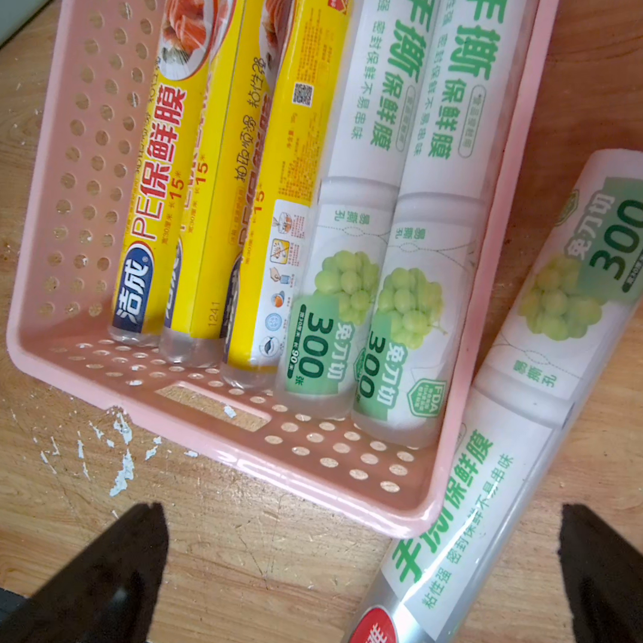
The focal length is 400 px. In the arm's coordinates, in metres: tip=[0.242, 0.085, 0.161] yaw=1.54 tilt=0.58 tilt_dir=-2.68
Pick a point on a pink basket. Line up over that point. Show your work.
Pink basket: at (204, 409)
Where the gripper would land: (436, 421)
Offset right in the picture ~ -0.119 m
Offset up in the picture ~ 0.001 m
Picture right, in the arm's axes = (cos(yaw), sin(yaw)) = (cos(1.54), sin(1.54)) = (0.031, 1.000)
Picture up, in the arm's axes = (-sin(yaw), cos(yaw)) = (-1.000, 0.031)
Move = offset right * picture right + offset up * picture up = -0.119 * (0.031, 1.000) + 0.001 * (-1.000, 0.031) = (-0.005, -0.119) m
Target = tip + move = (0.242, 0.085) + (-0.005, -0.119) = (0.237, -0.034) m
Length of the move = sqrt((-0.005)**2 + (-0.119)**2) = 0.119 m
Lined up before moving (within 0.02 m)? 0.119 >= 0.02, so no
